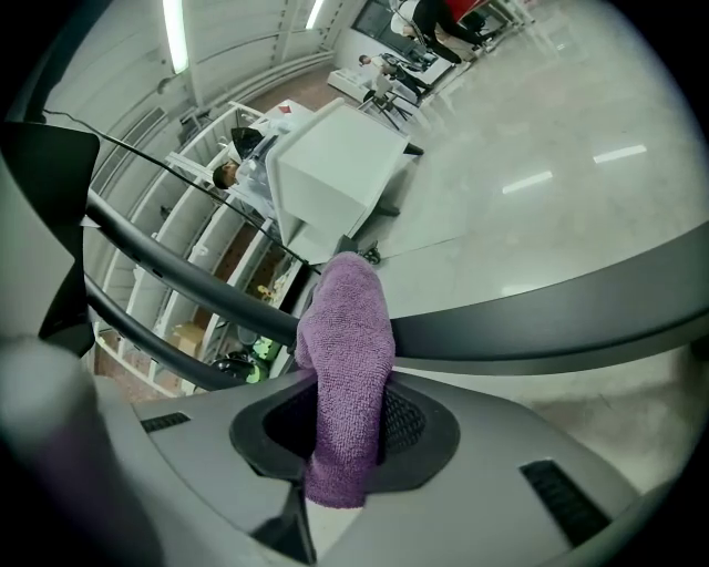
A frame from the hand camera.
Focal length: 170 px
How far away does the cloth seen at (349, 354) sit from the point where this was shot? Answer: 0.085 m
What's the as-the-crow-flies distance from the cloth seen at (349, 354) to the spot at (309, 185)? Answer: 0.529 m
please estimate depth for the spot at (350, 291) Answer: 0.102 m
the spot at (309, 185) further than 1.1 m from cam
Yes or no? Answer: No
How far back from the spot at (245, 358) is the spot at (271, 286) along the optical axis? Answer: 0.622 m
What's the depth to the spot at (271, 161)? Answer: 0.399 m
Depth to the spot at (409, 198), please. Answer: 0.472 m
